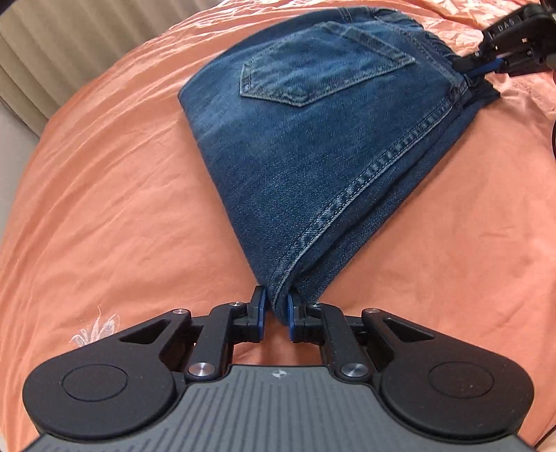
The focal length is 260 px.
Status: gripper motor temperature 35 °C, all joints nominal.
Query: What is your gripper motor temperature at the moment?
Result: 35 °C
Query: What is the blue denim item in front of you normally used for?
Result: It is a garment normally worn as clothing.
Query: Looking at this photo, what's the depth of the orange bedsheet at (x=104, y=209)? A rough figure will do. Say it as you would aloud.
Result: Two hundred sixty-one millimetres
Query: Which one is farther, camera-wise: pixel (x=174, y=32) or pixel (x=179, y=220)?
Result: Pixel (x=174, y=32)
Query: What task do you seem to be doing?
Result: You seem to be handling a denim garment with two grippers, perhaps to fold it or straighten it out.
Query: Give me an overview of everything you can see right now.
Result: A blue denim garment lies on an orange sheet, with part of it held in the black gripper at the bottom of the view. Another dark gripper is at the upper right, by the far end of the garment. The sheet has some wrinkles and a small pale printed design near the lower left.
